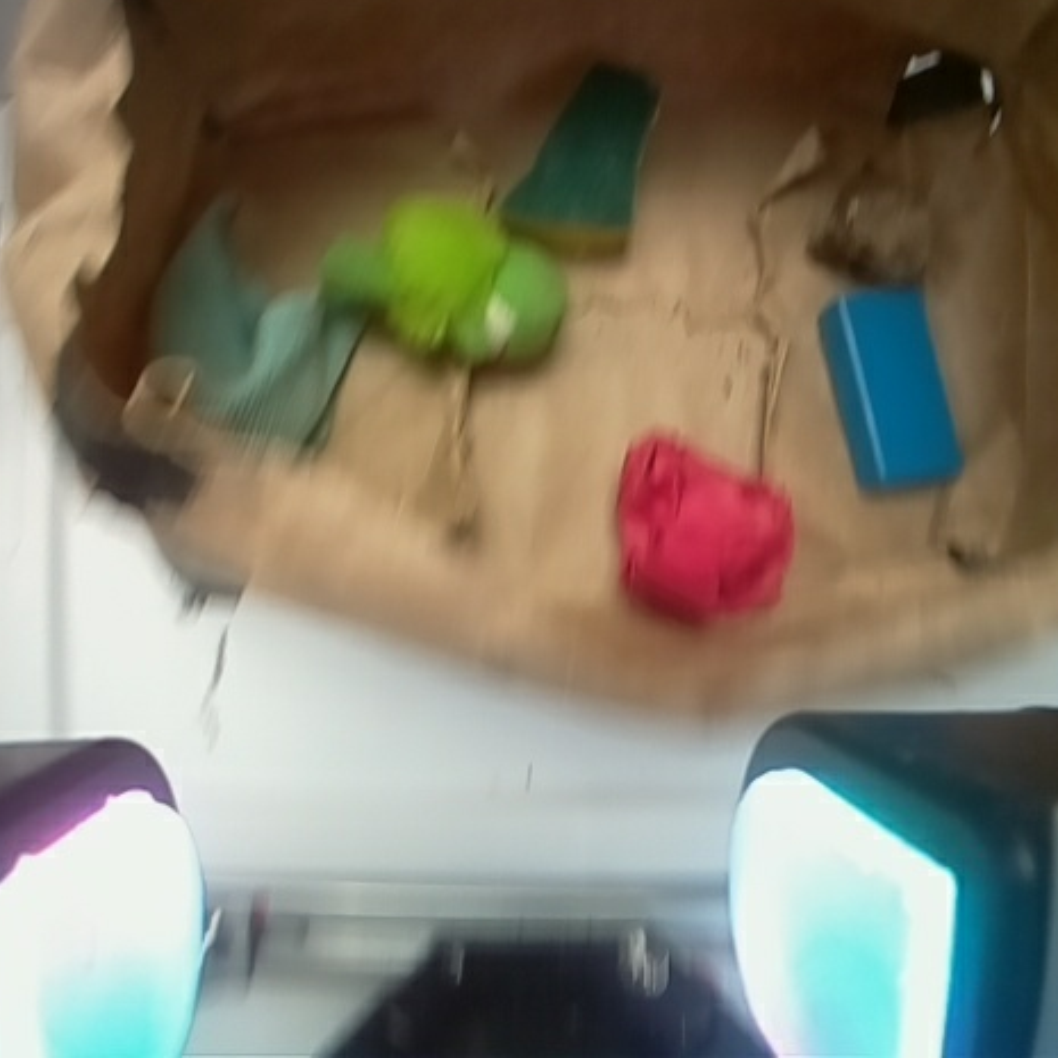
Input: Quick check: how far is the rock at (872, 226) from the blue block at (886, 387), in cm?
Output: They're about 4.9 centimeters apart.
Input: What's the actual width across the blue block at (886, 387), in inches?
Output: I'd estimate 1.4 inches.
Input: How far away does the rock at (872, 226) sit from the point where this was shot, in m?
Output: Depth: 0.218 meters.
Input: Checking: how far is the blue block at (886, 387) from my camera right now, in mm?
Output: The depth is 228 millimeters.
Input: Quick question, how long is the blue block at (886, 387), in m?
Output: Probably 0.064 meters.
